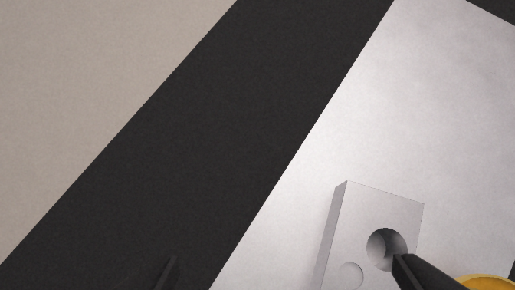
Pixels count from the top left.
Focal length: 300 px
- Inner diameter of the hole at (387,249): 4 centimetres
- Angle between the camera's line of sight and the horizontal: 74°
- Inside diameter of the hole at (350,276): 2 centimetres
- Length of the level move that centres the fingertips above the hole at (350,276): 7 centimetres
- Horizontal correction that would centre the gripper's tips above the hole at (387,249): 10 centimetres
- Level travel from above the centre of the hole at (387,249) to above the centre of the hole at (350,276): 4 centimetres
